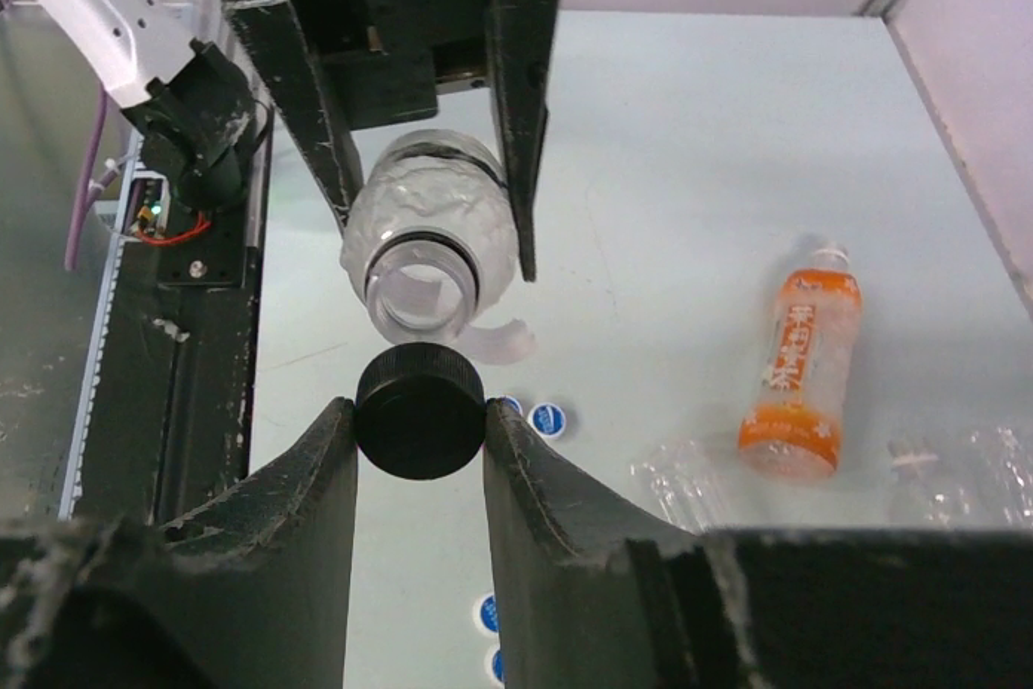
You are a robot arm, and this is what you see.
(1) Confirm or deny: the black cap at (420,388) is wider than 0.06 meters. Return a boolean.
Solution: False
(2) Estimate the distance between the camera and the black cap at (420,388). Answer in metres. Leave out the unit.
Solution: 0.136
